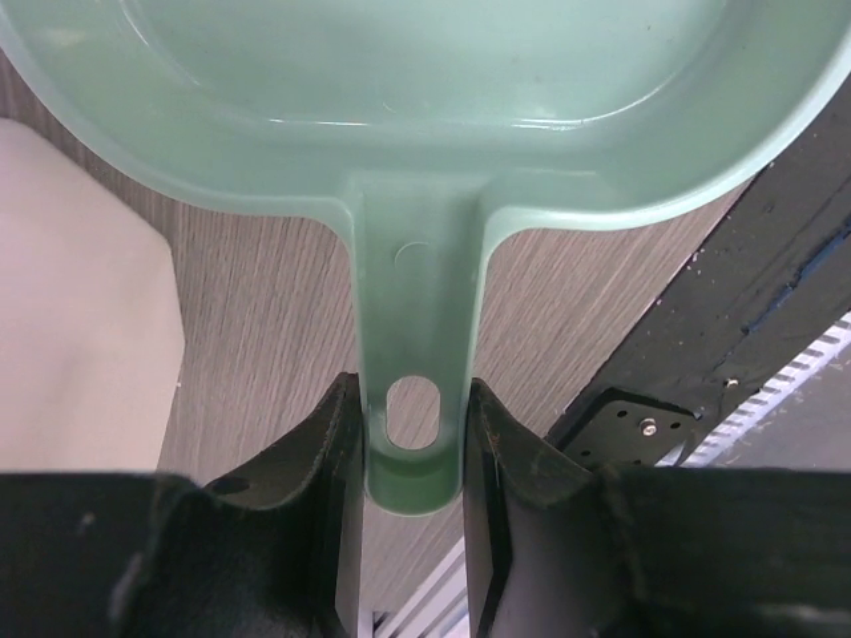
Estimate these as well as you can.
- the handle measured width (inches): 1
